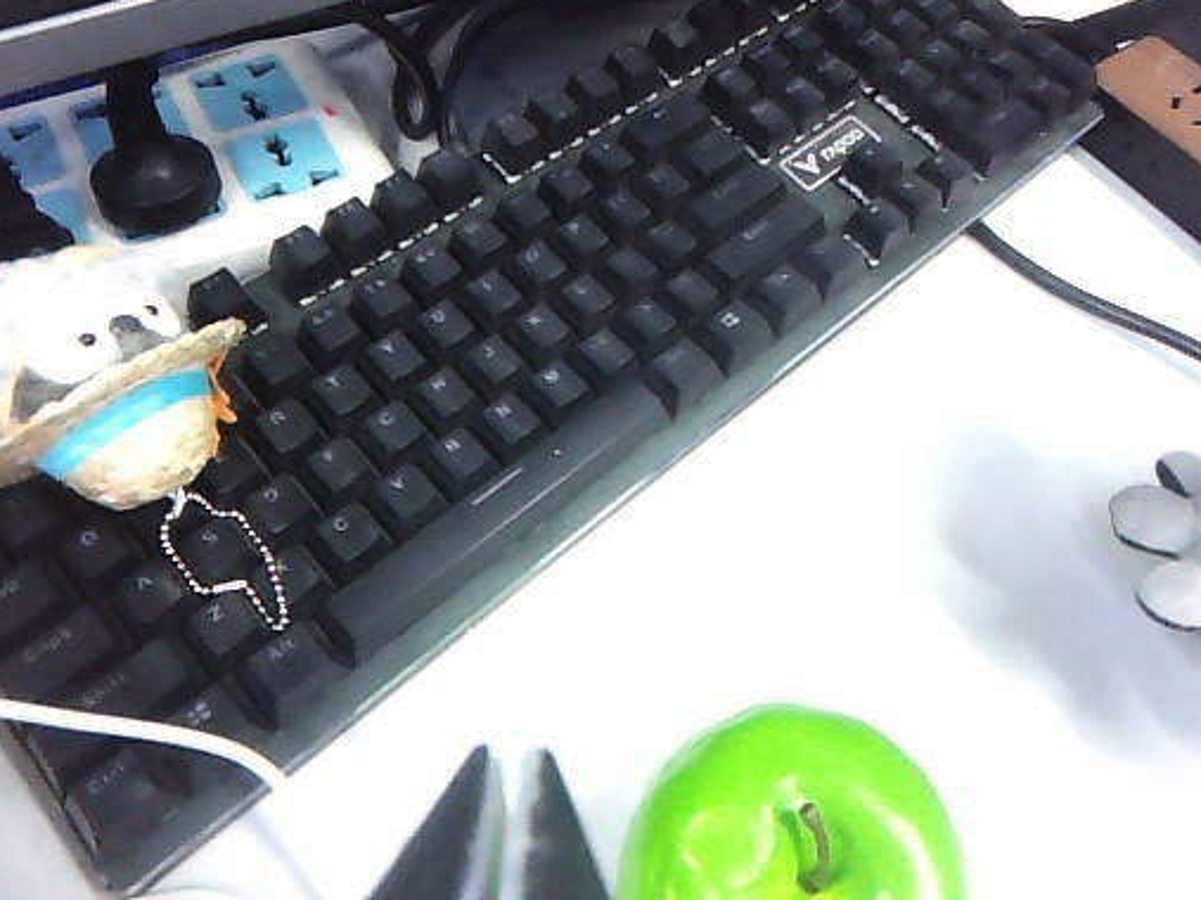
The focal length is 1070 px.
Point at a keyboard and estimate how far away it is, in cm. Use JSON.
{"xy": [489, 344], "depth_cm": 33.3}
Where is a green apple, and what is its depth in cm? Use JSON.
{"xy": [790, 804], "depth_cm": 23.2}
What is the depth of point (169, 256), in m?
0.35
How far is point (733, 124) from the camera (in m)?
0.40
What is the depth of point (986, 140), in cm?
40.6
